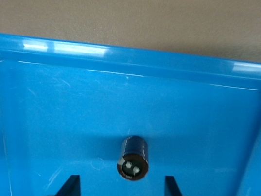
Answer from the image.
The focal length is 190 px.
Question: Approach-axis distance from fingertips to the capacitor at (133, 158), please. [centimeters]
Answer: 1 centimeter ahead.

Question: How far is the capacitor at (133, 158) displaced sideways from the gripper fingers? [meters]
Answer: Looks like 0.01 meters to the right.

